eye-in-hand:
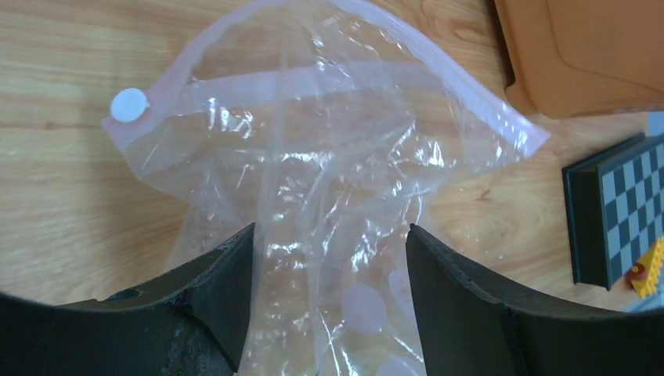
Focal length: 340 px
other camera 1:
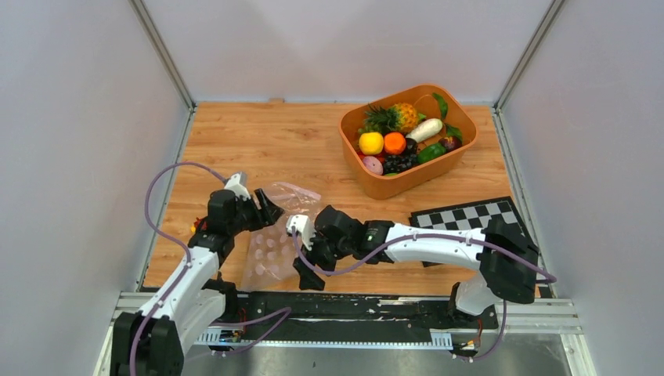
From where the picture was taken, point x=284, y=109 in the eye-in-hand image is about 21.5 centimetres away.
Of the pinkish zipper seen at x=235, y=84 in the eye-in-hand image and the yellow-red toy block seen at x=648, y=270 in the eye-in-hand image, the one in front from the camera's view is the pinkish zipper.
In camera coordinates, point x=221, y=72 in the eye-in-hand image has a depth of 19.4 centimetres.
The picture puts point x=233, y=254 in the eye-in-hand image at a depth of 10.5 centimetres.
